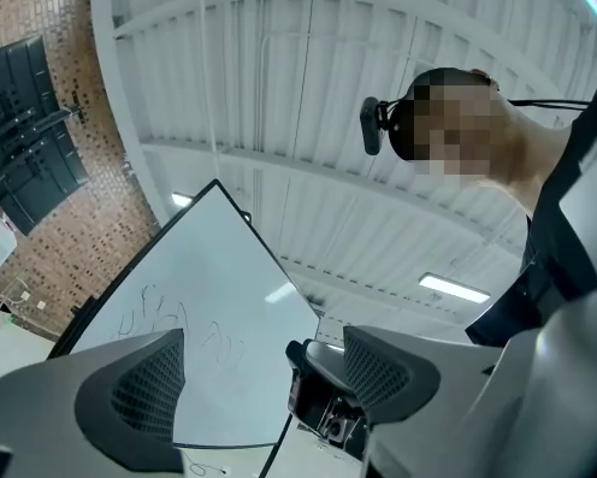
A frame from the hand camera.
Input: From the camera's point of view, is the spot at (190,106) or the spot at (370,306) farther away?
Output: The spot at (370,306)
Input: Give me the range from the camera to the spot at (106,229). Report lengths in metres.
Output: ~1.58 m
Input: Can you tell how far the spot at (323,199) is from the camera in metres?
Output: ~2.01 m
